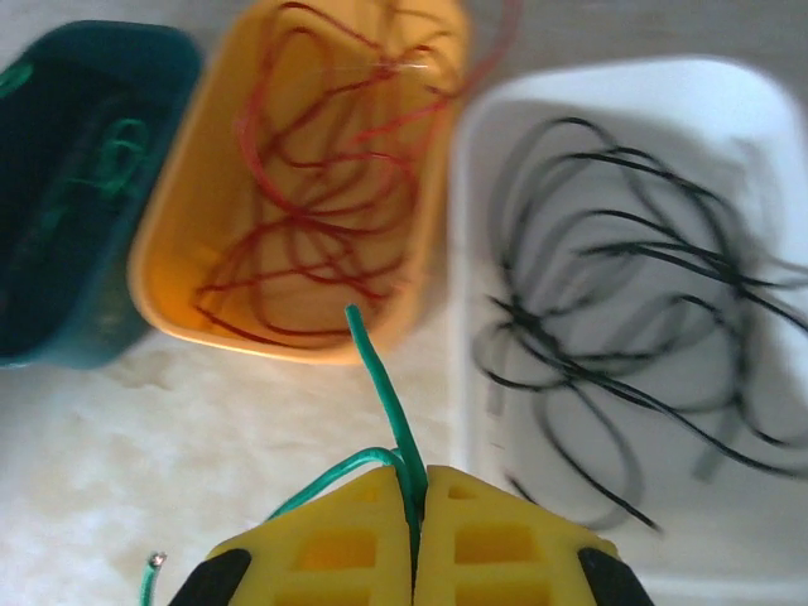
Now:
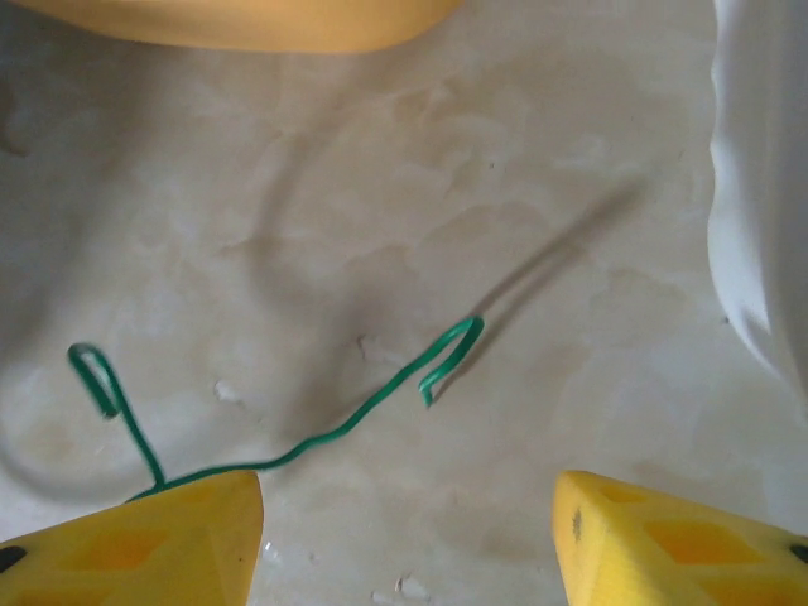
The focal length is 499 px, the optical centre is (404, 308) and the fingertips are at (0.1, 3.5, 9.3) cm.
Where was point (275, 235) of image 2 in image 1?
[297, 441]
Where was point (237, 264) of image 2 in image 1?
[277, 454]
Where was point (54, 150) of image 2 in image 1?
[188, 389]
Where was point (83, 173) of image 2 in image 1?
[200, 401]
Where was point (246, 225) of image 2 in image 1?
[284, 436]
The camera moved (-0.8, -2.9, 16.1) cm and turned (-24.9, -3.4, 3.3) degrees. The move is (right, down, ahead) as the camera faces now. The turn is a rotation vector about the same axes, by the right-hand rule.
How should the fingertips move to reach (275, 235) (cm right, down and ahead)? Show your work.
In image 1: (297, 441)
Lens distortion: small
Without the rotation = (297, 441) rotated by (24.9, 3.4, -3.3) degrees = (331, 225)
Disparity in x = 331 - 275 = 56 px
Pixels from centre = 331 - 404 = -73 px
Depth = (focal length * move right - pixels from centre * move ahead) / disparity = (499 * (-0.8) - (-73) * 16.1) / 56 = (-399.2 - (-1175.3)) / 56 = 776.1 / 56 = 13.9 cm
Right of the camera = (x - centre x) * depth / focal length = (275 - 404) * 13.9 / 499 = -3.6 cm
Down from the camera = (y - centre y) * depth / focal length = (235 - 308) * 13.9 / 499 = -2.0 cm
From the fingertips = (right, down, depth) - fingertips = (-3.6, -2.0, 13.9) - (0.1, 3.5, 9.3) = (-3.7, -5.5, 4.6) cm
Would the fingertips close on that exact spot? no
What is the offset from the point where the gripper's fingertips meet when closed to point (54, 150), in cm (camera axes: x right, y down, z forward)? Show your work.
In image 1: (188, 389)
Lens distortion: small
Without the rotation = (188, 389) rotated by (24.9, 3.4, -3.3) degrees = (217, 180)
Disparity in x = 217 - 54 = 163 px
Pixels from centre = 217 - 404 = -187 px
Depth = (focal length * move right - pixels from centre * move ahead) / disparity = (499 * (-0.8) - (-187) * 16.1) / 163 = (-399.2 - (-3010.7)) / 163 = 2611.5 / 163 = 16.0 cm
Right of the camera ~ -11.4 cm
Down from the camera ~ -5.1 cm
From the fingertips = (right, down, depth) - fingertips = (-11.4, -5.1, 16.0) - (0.1, 3.5, 9.3) = (-11.5, -8.6, 6.7) cm
Would the fingertips close on that exact spot? no
